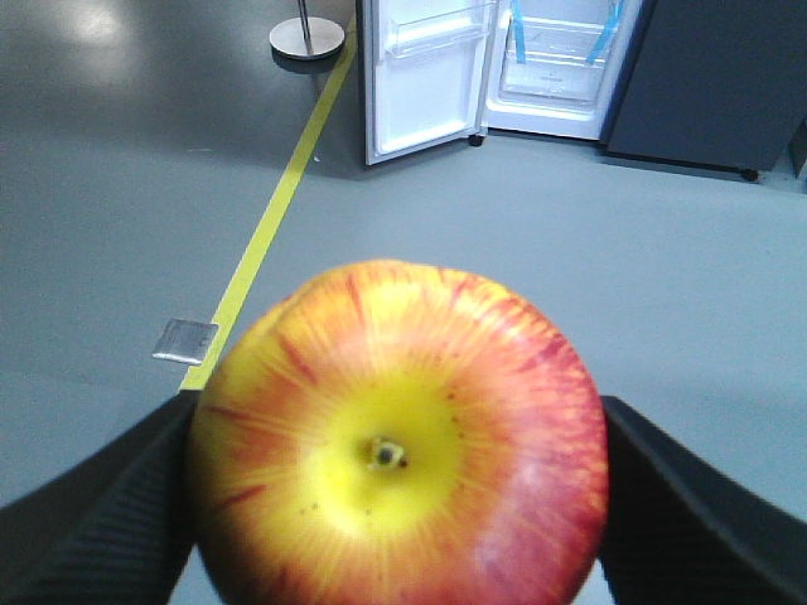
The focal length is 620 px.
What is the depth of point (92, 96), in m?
2.113
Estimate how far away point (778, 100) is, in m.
1.666
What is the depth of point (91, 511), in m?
0.079
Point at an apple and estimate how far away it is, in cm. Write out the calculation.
Position in the image: (396, 437)
Opposite edges: (189, 432), (604, 432)
Apparent size = 604 - 189 = 415 px
Real size ≈ 6.9 cm
Depth = focal length × real size / apparent size = 620 × 6.9 / 415 = 10.3 cm
